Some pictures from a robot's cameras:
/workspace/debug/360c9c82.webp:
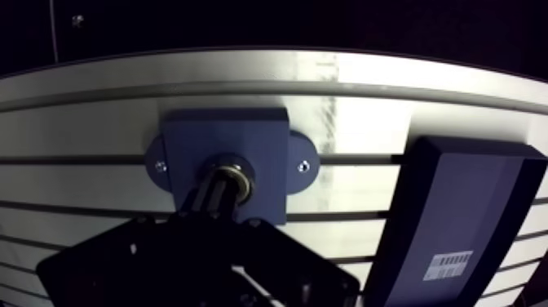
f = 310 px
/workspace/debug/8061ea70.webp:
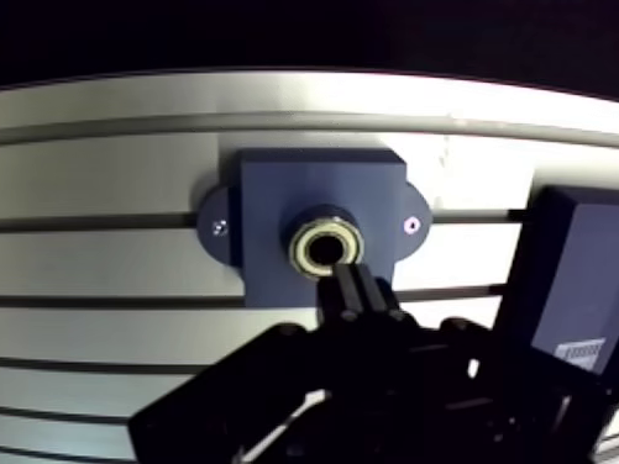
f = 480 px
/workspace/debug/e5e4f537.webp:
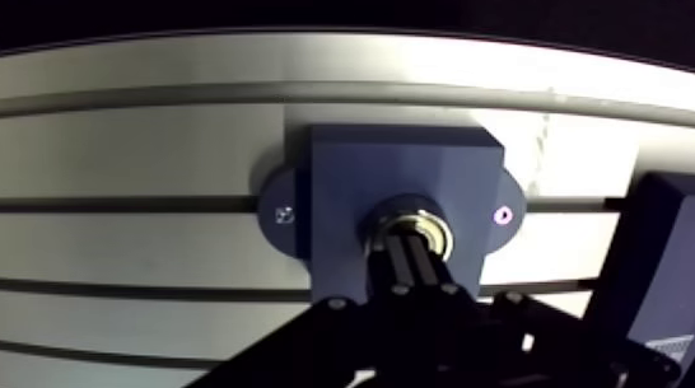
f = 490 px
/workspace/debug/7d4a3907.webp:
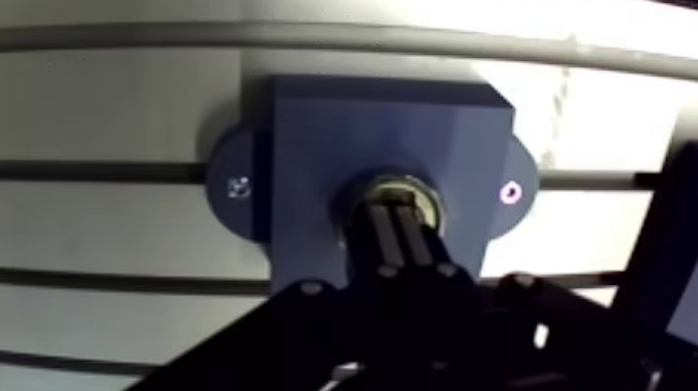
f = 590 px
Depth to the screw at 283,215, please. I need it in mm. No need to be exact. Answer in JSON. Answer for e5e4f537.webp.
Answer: {"estimate_mm": 205}
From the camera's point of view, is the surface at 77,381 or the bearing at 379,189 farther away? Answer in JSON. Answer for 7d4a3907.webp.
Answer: {"estimate": "surface at 77,381"}
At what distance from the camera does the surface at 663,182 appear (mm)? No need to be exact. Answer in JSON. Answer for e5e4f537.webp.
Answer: {"estimate_mm": 206}
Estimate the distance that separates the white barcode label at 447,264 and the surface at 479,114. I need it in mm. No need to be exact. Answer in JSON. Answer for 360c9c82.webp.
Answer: {"estimate_mm": 154}
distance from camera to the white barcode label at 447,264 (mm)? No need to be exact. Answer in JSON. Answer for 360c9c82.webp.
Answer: {"estimate_mm": 263}
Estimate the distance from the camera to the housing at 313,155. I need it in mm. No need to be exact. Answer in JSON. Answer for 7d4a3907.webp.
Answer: {"estimate_mm": 178}
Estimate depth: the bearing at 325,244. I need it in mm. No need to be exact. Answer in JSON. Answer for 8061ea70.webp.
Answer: {"estimate_mm": 219}
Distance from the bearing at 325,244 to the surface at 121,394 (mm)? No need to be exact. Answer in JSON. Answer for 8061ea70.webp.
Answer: {"estimate_mm": 174}
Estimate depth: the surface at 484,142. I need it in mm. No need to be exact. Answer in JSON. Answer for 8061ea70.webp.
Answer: {"estimate_mm": 236}
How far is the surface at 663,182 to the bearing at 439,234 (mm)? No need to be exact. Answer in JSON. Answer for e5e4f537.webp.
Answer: {"estimate_mm": 126}
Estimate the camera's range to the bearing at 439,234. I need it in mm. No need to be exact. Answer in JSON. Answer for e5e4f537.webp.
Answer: {"estimate_mm": 186}
